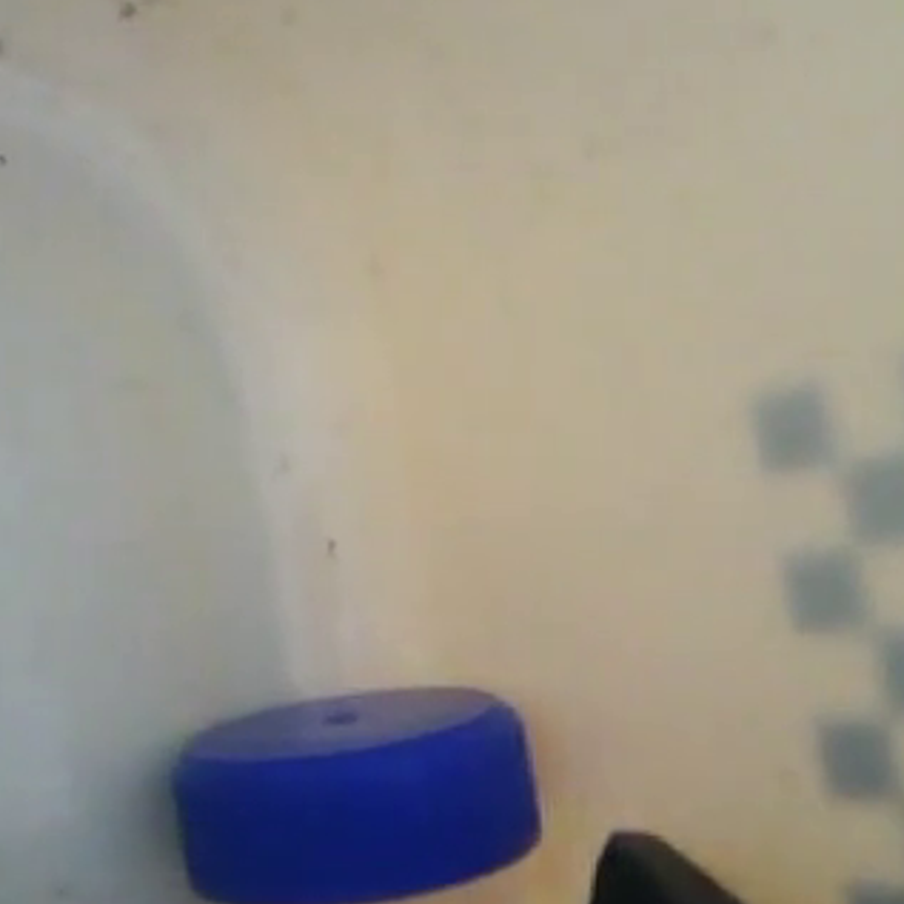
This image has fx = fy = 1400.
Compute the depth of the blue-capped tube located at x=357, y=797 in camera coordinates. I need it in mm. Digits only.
115
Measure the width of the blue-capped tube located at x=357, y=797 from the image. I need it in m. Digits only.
0.031
